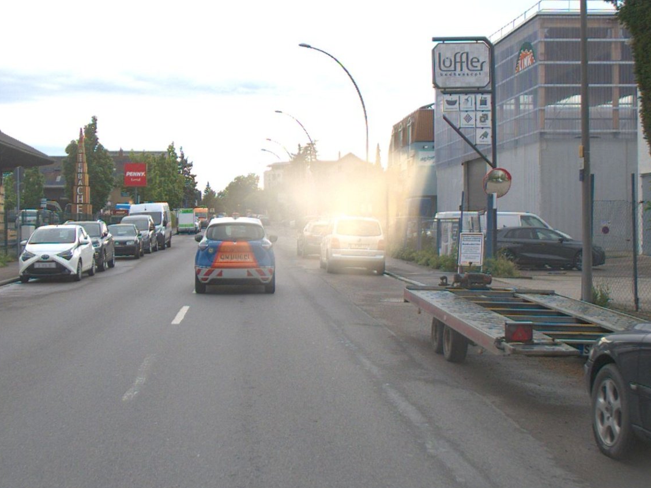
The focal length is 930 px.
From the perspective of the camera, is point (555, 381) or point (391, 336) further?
point (391, 336)

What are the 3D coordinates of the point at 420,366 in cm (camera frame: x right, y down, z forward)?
(101, 126, 1018)

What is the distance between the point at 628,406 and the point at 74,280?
20.3 metres

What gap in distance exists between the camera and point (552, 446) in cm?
666

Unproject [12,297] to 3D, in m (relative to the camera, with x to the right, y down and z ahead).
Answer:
(-6.71, 1.09, 19.59)

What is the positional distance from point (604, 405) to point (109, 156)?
66.9 m

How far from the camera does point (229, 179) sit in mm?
18735

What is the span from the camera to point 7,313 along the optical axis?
52.0 ft

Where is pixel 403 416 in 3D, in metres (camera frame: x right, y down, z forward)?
(0.62, 1.33, 7.62)

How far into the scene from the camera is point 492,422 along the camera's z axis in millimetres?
7359

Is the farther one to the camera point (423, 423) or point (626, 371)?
point (423, 423)

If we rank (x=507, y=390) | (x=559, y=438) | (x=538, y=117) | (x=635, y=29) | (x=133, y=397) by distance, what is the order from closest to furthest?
(x=559, y=438) → (x=133, y=397) → (x=507, y=390) → (x=635, y=29) → (x=538, y=117)

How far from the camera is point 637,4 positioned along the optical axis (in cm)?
1362

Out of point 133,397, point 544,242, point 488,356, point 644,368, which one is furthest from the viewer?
point 544,242

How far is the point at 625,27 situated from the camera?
46.7 ft

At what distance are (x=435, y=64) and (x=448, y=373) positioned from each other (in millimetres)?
17449

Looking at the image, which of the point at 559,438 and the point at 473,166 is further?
the point at 473,166

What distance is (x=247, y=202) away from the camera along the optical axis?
18.8 metres

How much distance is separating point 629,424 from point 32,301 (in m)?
14.3

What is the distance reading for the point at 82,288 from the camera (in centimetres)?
2136

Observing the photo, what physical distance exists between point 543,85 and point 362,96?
37.7 feet

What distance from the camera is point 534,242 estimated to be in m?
32.1

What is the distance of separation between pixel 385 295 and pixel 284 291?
7.23 feet
